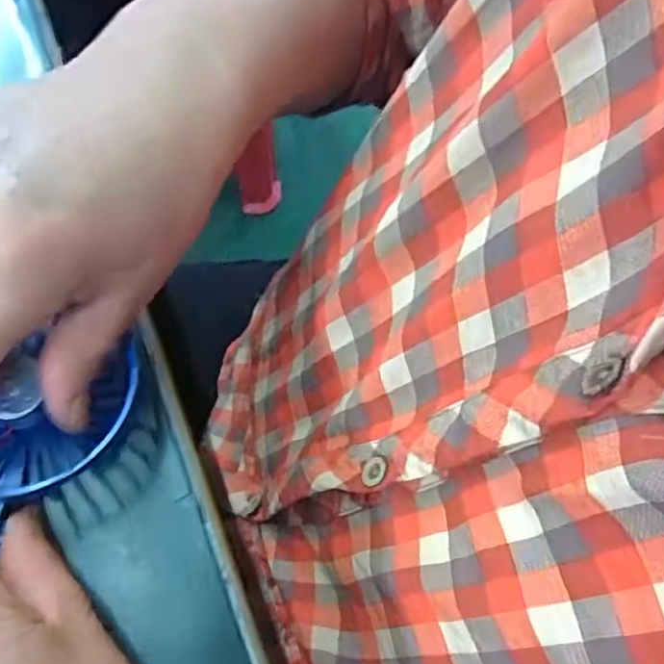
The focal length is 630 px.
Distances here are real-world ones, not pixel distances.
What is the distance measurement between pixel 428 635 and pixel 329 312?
0.145 m

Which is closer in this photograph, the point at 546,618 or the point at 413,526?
the point at 546,618

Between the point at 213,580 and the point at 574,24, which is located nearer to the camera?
the point at 574,24

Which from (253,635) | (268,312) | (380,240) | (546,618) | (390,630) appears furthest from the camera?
(268,312)

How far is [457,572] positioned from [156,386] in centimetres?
13.4

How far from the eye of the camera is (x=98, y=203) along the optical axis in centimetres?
18.7

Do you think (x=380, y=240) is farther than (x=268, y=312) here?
No

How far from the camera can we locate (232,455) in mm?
372

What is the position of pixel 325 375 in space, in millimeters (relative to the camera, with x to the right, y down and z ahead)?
(-5, 23, 301)

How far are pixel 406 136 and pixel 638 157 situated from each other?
0.381 ft

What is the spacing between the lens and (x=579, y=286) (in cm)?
20.7

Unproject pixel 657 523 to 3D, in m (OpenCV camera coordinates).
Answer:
(0.083, 0.051, 0.170)

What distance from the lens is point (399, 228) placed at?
0.854ft

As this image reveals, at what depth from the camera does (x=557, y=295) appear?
211mm

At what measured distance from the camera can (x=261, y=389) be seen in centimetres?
34.8

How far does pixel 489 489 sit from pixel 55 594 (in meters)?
0.146

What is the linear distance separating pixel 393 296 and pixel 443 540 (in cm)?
10.0

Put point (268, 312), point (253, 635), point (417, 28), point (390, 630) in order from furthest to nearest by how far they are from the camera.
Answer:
point (268, 312), point (417, 28), point (390, 630), point (253, 635)

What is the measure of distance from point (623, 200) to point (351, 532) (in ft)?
0.511

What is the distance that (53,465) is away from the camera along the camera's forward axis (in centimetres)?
22.0

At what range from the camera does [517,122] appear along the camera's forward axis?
23.0 cm

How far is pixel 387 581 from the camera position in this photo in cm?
23.9

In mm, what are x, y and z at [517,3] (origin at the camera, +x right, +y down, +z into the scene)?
(58, -104, 249)
